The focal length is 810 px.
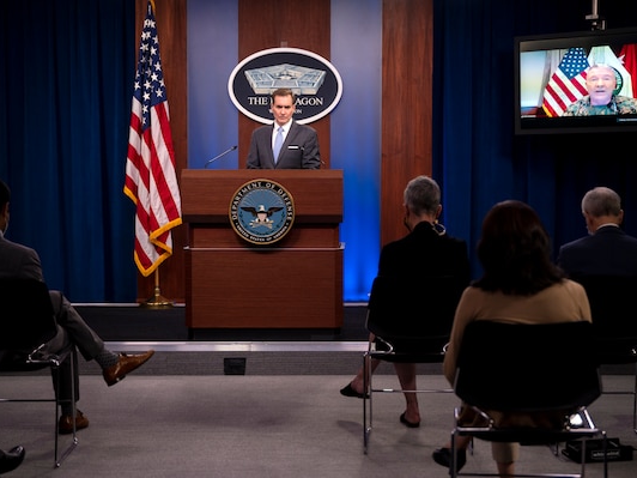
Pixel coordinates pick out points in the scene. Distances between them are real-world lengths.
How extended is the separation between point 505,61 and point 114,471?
538cm

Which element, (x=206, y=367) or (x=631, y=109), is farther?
(x=631, y=109)

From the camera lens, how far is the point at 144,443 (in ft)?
12.9

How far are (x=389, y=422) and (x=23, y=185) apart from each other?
4822 millimetres

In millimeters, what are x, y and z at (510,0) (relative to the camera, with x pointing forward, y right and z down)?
(7413, 1759, -2181)

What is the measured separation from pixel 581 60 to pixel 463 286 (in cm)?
393

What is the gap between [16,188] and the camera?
764 cm

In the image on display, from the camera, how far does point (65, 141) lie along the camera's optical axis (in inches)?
301

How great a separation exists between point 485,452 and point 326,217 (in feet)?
6.76

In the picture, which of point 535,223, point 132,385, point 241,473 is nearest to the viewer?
point 535,223

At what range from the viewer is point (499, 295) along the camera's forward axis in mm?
2466

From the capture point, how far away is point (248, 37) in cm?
765

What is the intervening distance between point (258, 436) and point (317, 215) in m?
1.74

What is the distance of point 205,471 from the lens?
3.53 m

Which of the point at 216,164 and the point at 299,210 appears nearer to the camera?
the point at 299,210

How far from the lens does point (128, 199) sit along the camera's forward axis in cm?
763

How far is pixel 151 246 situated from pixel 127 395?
246 cm

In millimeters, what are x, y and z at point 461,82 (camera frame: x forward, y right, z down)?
(7503, 1324, -1452)

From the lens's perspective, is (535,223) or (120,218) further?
(120,218)

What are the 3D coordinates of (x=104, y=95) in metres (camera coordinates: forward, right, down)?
(7.59, -1.98, -1.33)

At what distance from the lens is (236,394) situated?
193 inches

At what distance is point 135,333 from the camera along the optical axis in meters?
6.03

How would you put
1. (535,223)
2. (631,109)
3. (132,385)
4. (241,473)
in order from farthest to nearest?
(631,109), (132,385), (241,473), (535,223)
